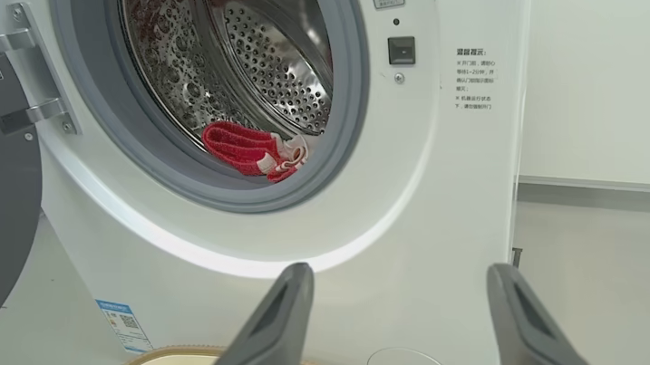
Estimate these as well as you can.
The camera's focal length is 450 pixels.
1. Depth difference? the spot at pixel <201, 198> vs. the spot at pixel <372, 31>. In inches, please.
5.1
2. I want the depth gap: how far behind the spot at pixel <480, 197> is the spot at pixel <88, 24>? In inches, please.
5.0
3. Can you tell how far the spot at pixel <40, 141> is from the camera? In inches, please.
20.0
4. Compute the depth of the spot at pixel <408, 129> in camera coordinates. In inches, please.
14.2
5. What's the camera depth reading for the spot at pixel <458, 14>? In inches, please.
12.0
